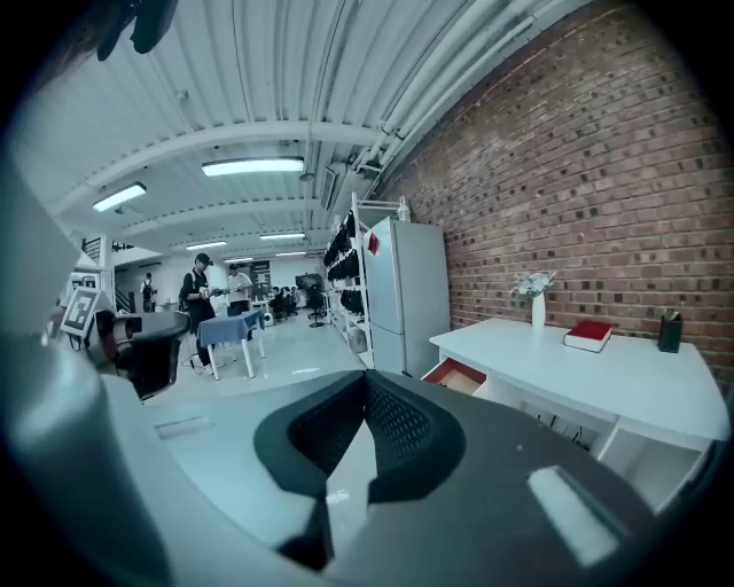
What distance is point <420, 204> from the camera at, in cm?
173.9

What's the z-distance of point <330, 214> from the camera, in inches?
173.4

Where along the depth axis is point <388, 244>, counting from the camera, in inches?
48.6

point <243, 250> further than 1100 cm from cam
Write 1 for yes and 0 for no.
0

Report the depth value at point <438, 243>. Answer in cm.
137.9

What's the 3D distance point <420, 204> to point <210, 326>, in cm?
286.6

